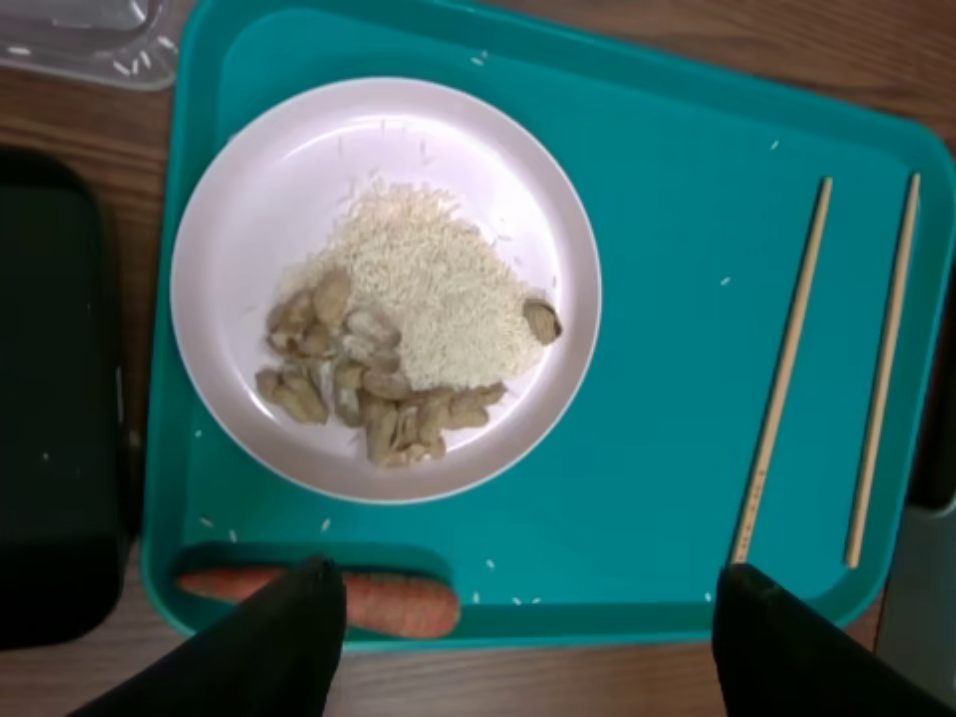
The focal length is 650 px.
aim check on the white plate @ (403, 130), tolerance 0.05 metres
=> No
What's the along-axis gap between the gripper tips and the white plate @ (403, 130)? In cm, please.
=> Roughly 23.1 centimetres
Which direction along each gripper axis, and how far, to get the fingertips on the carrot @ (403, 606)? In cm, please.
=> 6.0 centimetres left; 16.5 centimetres down; 15.0 centimetres forward
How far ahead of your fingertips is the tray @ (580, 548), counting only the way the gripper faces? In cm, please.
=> Roughly 19.8 centimetres
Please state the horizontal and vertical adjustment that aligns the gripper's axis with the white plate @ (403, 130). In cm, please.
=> 5.7 centimetres left; 3.8 centimetres up
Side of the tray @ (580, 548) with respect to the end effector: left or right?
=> Right
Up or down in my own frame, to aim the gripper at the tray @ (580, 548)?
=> Down
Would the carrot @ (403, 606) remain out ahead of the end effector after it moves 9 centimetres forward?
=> Yes
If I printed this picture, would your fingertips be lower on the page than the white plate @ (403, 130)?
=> Yes
